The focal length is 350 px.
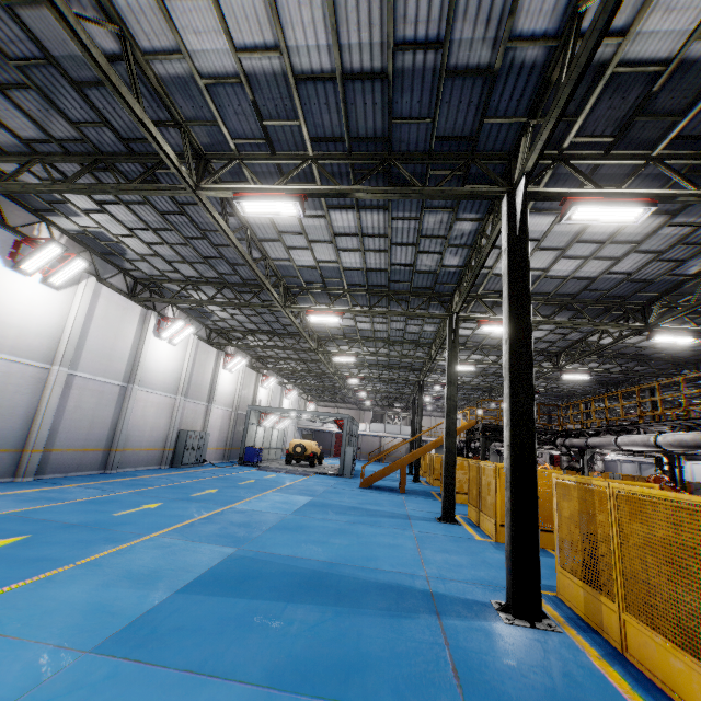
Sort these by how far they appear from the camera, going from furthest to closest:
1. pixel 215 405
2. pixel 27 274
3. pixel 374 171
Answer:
pixel 215 405, pixel 27 274, pixel 374 171

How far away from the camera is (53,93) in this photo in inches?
304

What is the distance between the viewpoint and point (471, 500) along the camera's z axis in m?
14.1

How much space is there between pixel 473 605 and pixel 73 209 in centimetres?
1593

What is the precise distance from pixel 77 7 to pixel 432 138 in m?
6.84

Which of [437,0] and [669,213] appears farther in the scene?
[669,213]

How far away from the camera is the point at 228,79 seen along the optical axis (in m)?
6.93

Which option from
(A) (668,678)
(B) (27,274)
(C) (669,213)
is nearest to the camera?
(A) (668,678)

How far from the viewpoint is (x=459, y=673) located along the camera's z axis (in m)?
4.06

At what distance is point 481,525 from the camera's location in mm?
12359

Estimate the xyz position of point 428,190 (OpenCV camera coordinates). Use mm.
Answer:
(1781, -3648, 7969)

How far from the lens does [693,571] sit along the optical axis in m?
3.89

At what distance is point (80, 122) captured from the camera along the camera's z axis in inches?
330

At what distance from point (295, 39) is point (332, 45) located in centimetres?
66

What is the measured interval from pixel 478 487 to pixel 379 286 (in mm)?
8946

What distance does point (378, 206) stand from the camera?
1023cm

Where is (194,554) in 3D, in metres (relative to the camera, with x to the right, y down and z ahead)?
(-3.10, 4.05, 6.95)

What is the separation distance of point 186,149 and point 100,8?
261 centimetres

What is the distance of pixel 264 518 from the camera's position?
10.5 m

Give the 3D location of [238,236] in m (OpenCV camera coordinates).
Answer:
(-4.03, -4.10, 12.57)

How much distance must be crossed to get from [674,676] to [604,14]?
26.5 ft

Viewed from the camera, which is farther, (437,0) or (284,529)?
(284,529)

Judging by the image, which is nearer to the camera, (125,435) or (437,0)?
(437,0)
